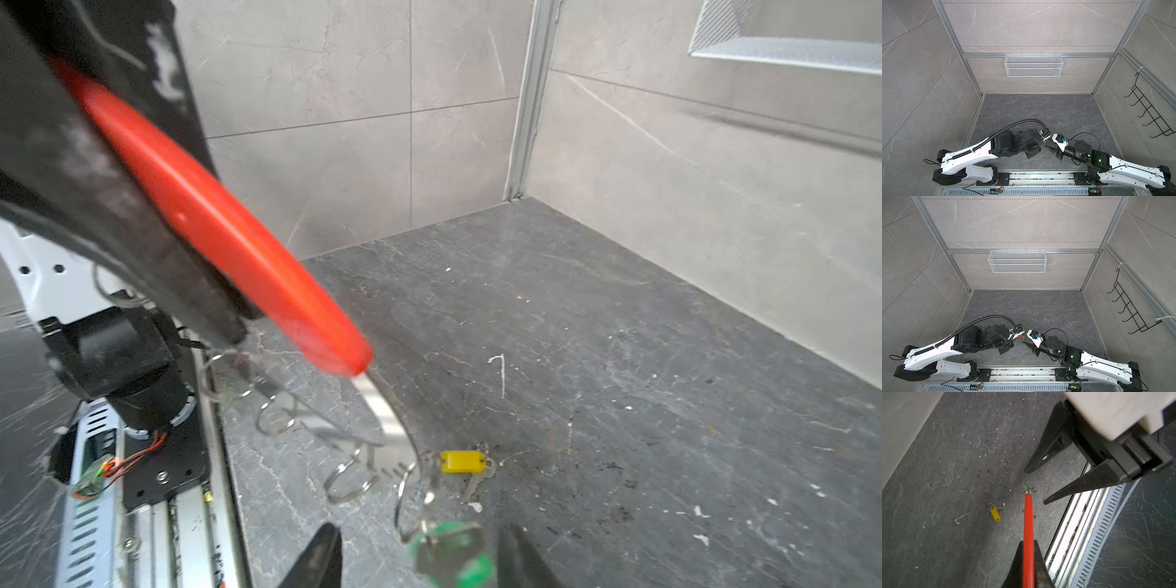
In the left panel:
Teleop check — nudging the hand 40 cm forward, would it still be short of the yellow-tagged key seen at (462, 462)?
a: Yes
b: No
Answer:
b
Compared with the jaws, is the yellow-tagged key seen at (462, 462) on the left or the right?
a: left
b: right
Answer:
b
